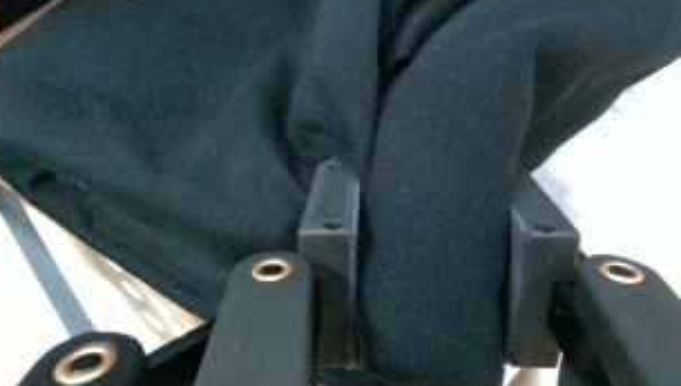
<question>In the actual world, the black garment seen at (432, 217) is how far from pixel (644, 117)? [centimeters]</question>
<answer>16.7</answer>
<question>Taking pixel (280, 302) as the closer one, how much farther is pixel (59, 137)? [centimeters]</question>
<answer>4.4</answer>
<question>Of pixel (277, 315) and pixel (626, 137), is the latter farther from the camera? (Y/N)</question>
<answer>Y</answer>
